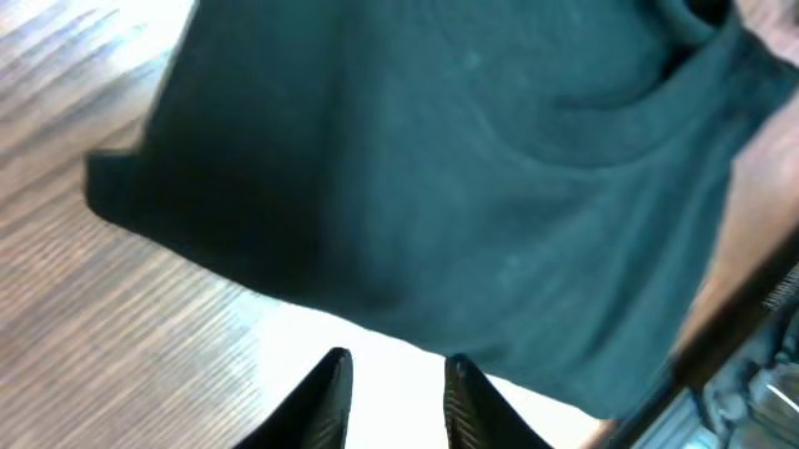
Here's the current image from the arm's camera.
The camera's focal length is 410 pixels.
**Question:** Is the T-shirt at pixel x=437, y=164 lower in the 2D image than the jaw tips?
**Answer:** no

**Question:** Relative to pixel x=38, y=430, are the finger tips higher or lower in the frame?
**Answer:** higher

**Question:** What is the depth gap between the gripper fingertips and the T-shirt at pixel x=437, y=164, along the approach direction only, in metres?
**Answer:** 0.089

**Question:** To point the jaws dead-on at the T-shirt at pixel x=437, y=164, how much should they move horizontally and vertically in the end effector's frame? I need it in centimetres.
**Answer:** right 1.5, up 2.2

